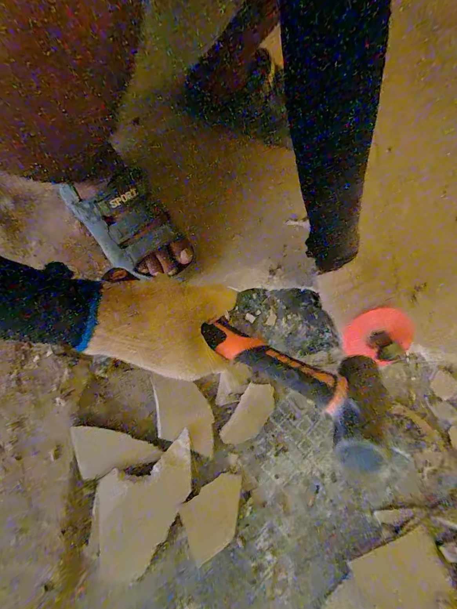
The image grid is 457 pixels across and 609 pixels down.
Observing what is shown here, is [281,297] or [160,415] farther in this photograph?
[281,297]

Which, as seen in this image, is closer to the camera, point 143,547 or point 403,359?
point 143,547

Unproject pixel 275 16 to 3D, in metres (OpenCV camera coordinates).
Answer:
(0.044, -0.271, 0.276)

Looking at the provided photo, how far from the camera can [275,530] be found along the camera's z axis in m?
0.379

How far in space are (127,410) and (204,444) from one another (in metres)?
0.116

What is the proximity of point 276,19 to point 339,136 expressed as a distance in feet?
0.399

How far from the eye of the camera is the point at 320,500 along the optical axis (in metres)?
0.387

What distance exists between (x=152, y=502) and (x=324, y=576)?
23.5cm

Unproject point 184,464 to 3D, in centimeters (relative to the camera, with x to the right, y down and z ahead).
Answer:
(-5.8, 20.9, 38.2)

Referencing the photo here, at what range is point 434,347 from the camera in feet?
1.375

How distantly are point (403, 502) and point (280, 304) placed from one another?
0.303 meters

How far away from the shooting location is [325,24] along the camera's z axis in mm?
264

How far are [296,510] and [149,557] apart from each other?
0.621ft

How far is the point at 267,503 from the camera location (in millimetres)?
386

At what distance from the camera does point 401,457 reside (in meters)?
0.396

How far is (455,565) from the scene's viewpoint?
349 millimetres

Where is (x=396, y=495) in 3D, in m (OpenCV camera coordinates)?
(0.220, 0.251, 0.383)

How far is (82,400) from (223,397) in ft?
0.625

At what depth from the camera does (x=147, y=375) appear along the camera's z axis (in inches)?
16.50

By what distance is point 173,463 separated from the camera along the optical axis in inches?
14.98
